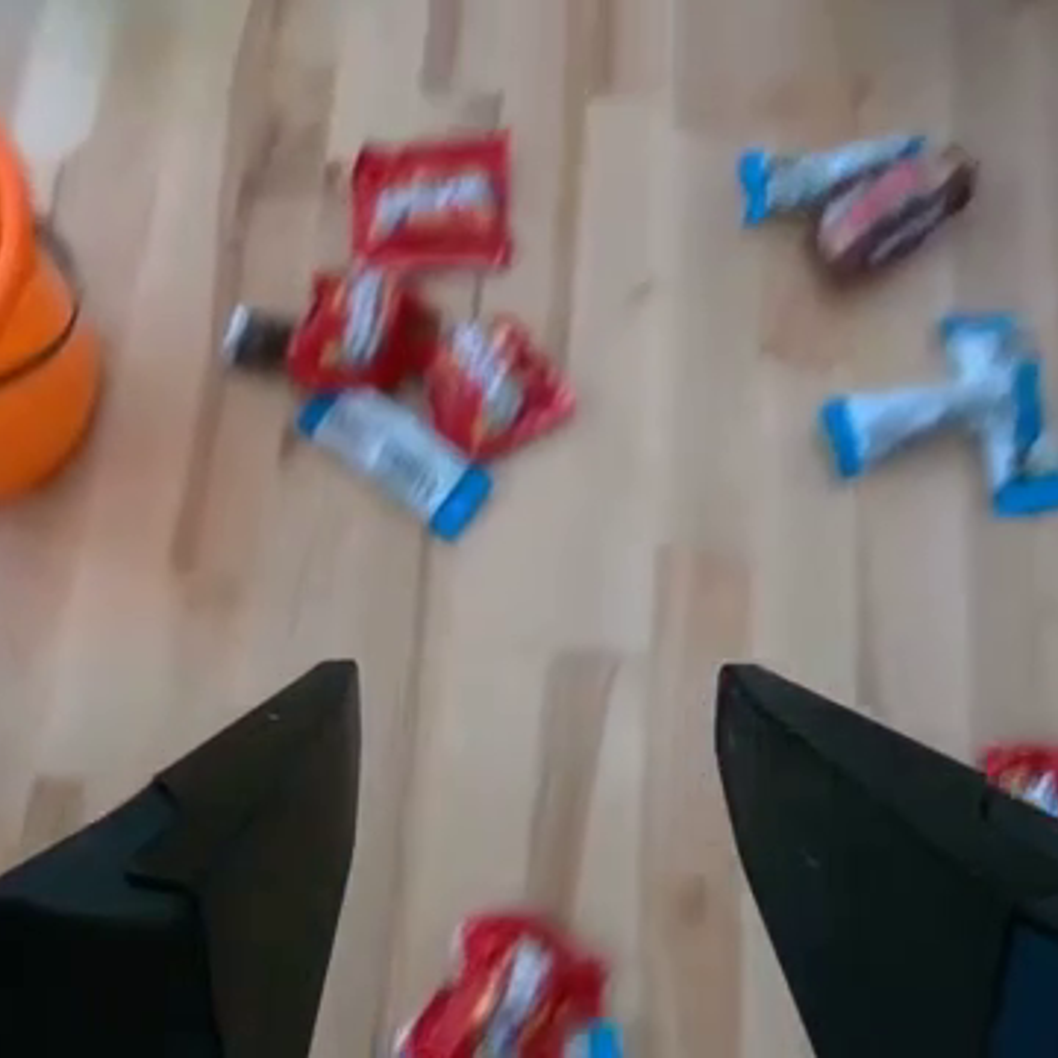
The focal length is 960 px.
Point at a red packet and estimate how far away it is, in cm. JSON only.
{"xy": [430, 189], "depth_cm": 47.1}
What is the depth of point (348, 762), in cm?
9.4
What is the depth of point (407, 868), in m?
0.394
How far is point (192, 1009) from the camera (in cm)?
5.6
